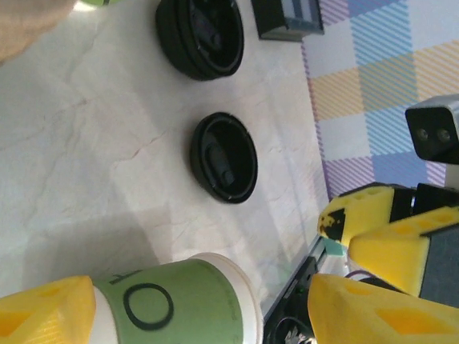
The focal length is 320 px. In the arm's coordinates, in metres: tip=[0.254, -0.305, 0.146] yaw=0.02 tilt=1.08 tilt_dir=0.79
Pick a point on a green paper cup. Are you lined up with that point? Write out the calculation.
Green paper cup: at (191, 311)
Going straight down, the gripper lands at: (11, 268)
Gap right in the image ~ 0.067 m
Gap up in the image ~ -0.023 m
Image right, in the arm's axes = (cos(yaw), sin(yaw)) = (cos(0.02), sin(0.02)) = (1.000, 0.020)
Image up, in the arm's axes = (-sin(yaw), cos(yaw)) = (-0.020, 1.000)
Move = gap right * image right + gap up * image up = 0.067 * (1.000, 0.020) + (-0.023) * (-0.020, 1.000) = (0.067, -0.022) m
Goal = tip + move = (0.254, -0.305) + (0.067, -0.022) = (0.321, -0.327) m
Length of the move = sqrt(0.067**2 + (-0.022)**2) = 0.071 m
Lined up (within 0.02 m)? 0.071 >= 0.02, so no
